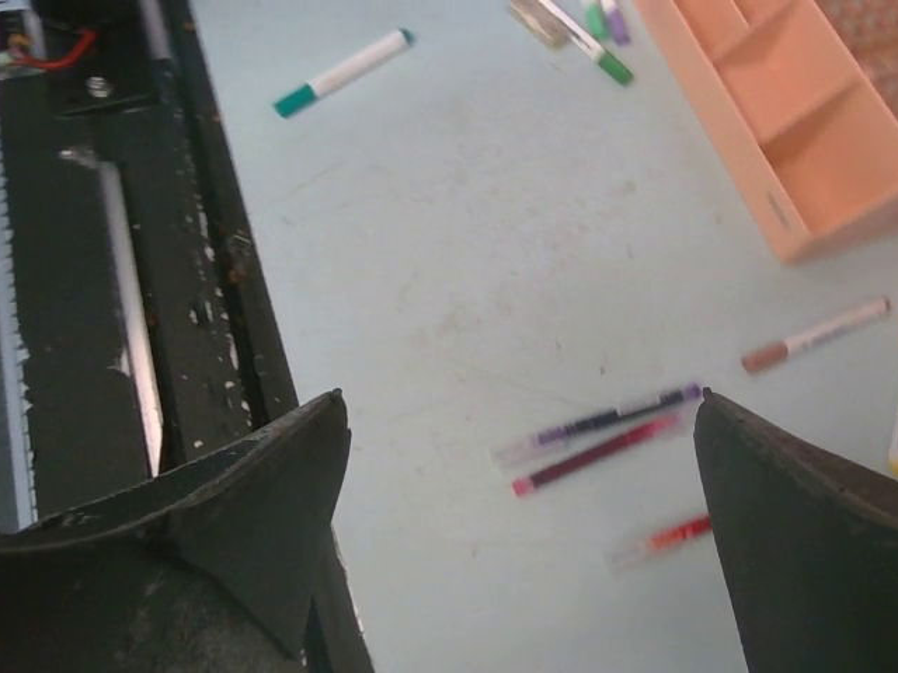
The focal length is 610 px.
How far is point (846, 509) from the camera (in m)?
0.080
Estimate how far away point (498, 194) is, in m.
0.441
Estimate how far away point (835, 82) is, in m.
0.418
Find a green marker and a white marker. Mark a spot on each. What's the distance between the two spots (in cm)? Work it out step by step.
Green marker: at (611, 63), depth: about 48.6 cm
White marker: at (396, 42), depth: about 47.6 cm
Offset across the image: about 17.1 cm
Depth offset = 48.6 - 47.6 = 1.0 cm
Straight-line distance = sqrt(offset across the image^2 + depth offset^2) = sqrt(17.1^2 + 1.0^2) = 17.1 cm
